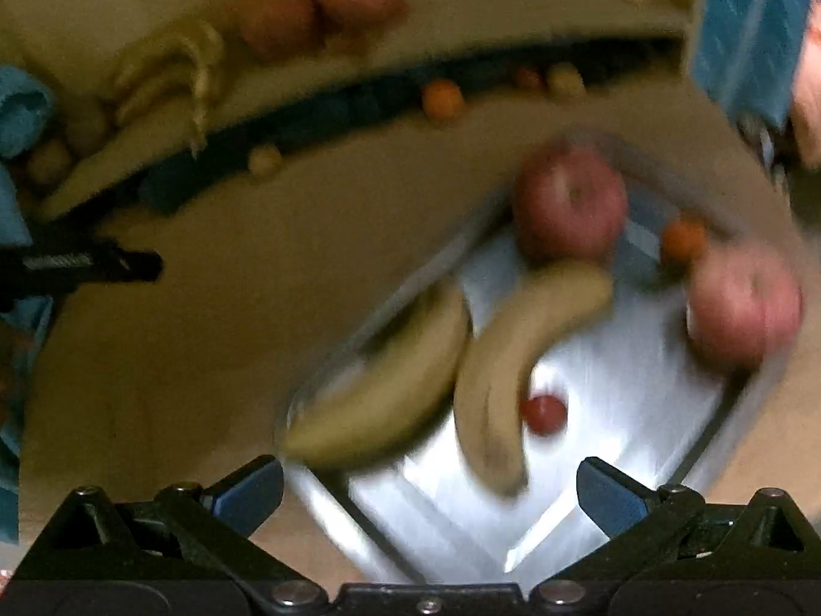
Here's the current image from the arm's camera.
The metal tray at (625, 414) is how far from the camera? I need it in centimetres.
The metal tray at (625, 414) sits about 23.2 cm away.
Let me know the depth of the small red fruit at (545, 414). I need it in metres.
About 0.223 m.
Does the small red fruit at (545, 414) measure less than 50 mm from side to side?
Yes
